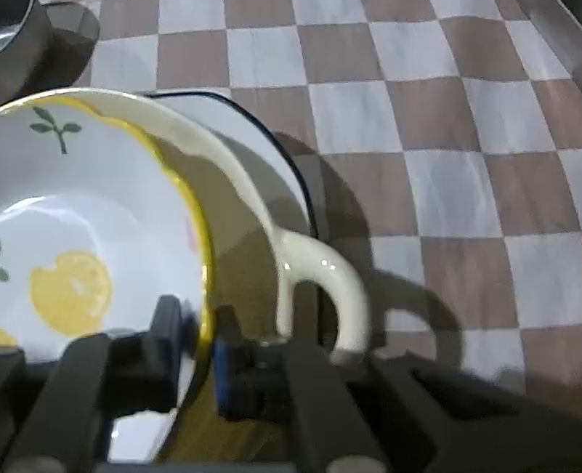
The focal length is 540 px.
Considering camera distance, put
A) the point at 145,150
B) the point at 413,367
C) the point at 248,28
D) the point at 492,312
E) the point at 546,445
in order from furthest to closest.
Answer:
the point at 248,28
the point at 492,312
the point at 145,150
the point at 413,367
the point at 546,445

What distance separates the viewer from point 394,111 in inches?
9.76

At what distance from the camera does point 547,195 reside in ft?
0.74

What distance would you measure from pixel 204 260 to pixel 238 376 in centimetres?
4.0

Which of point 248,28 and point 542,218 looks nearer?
point 542,218

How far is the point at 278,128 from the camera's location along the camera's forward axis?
9.86 inches

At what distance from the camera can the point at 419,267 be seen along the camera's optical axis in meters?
0.22

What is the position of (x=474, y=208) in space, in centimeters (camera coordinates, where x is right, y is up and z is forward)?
(8.1, 1.1, 22.7)

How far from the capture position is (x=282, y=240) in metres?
0.15

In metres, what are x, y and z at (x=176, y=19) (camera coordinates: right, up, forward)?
(-0.062, 0.123, 0.284)

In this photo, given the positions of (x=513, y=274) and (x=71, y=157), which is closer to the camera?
(x=71, y=157)

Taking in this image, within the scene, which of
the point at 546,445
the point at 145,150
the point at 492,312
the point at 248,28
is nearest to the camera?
the point at 546,445

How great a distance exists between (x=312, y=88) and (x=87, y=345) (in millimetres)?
195

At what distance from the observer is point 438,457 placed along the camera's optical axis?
63 mm

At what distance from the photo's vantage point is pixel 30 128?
0.549 ft

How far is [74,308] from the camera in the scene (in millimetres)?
168

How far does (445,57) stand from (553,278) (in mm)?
121

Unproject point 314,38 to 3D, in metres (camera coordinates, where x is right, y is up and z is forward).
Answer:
(0.015, 0.102, 0.269)

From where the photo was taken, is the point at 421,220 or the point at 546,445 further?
the point at 421,220

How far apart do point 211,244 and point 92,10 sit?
238 mm

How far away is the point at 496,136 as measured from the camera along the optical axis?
238mm

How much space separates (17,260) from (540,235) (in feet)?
0.69
